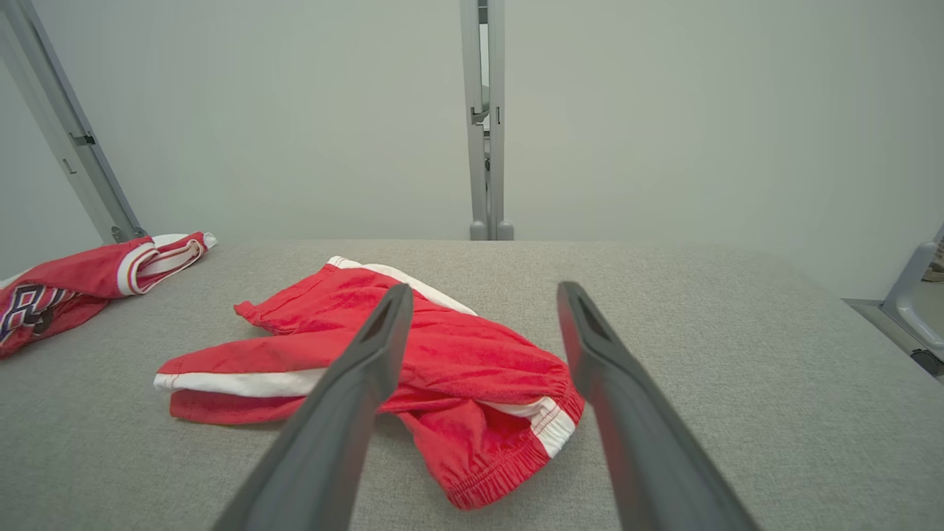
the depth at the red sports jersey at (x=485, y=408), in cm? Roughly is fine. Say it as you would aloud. Twenty-three centimetres.
